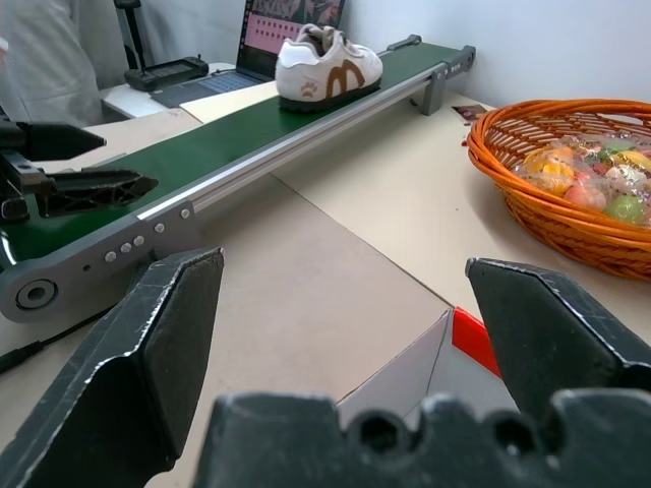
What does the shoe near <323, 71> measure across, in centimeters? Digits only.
9.1
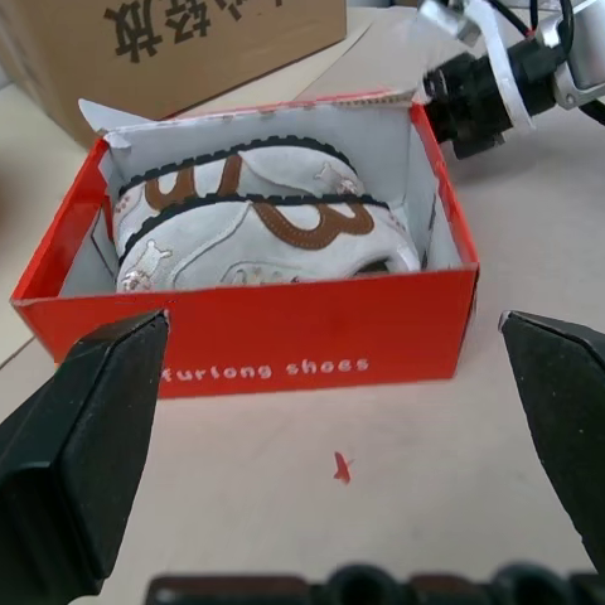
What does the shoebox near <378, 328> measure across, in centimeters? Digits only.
20.4
